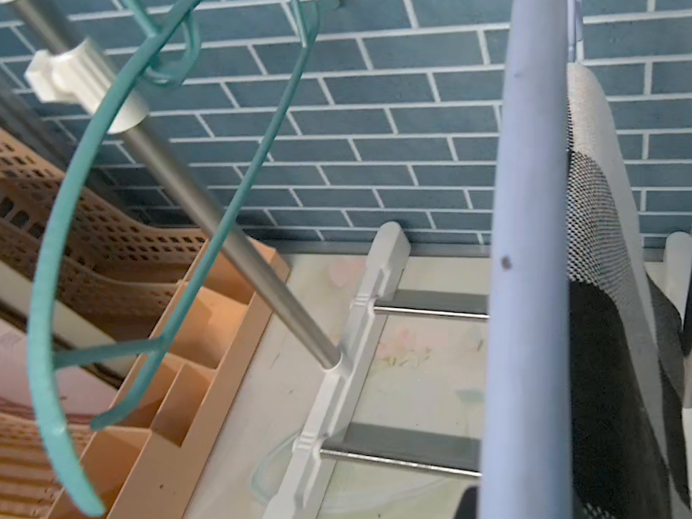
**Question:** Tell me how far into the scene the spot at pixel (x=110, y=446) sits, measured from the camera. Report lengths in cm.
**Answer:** 63.4

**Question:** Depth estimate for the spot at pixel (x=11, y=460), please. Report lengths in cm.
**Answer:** 76.9

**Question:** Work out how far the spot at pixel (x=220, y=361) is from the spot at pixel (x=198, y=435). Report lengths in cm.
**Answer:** 9.3

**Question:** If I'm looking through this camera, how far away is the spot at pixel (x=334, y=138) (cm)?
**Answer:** 64.5

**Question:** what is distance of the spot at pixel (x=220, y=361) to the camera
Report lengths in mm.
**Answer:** 722

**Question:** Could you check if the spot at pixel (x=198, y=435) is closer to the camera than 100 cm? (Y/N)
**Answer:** Y

